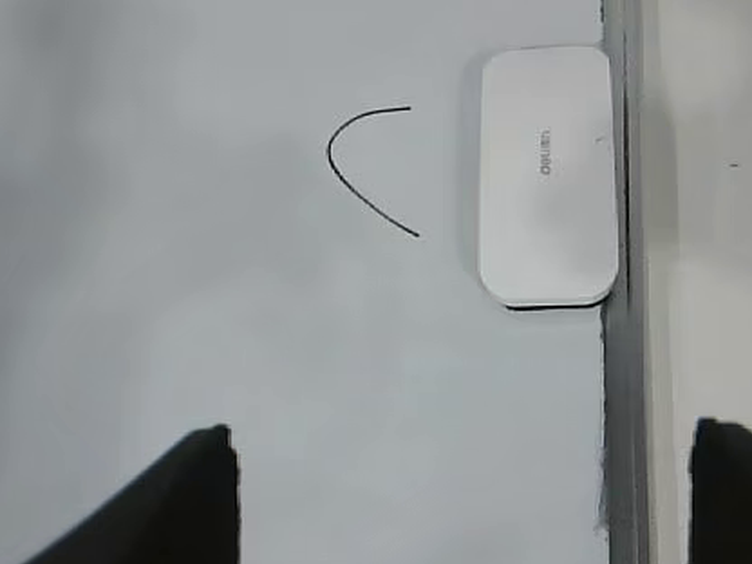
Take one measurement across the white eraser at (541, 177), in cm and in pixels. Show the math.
True size ≈ 5.8 cm
Endpoints: (481, 179), (613, 175)
Size in the image = √((613 - 481)² + (179 - 175)²) = 132 px
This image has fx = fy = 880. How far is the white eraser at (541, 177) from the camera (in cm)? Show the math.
Depth = focal length × true size / size in the image = 880 × 5.8 / 132 = 38.7 cm
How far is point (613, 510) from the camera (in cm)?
36.1
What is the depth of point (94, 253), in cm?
44.2
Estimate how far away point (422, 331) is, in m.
0.403
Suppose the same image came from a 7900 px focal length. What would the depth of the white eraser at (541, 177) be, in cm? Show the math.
Depth = focal length × true size / size in the image = 7900 × 5.8 / 132 = 347.1 cm
